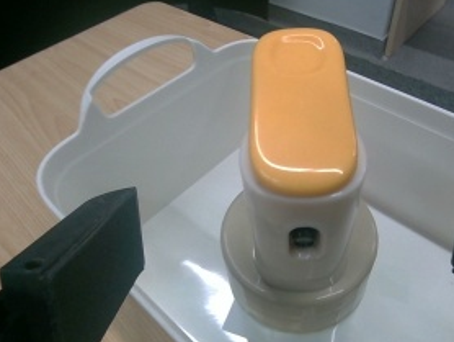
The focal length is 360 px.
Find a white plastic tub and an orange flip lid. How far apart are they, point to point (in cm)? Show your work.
White plastic tub: at (422, 329), depth ~ 21.1 cm
Orange flip lid: at (302, 135), depth ~ 9.0 cm
Gap in the image plane ~ 13.1 cm
Depth gap = 21.1 - 9.0 = 12.1 cm
Total distance = sqrt(gap in the image plane**2 + depth gap**2) = sqrt(13.1**2 + 12.1**2) = 17.8 cm
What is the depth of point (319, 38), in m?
0.112
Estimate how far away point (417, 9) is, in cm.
147.9
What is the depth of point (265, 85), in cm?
10.1
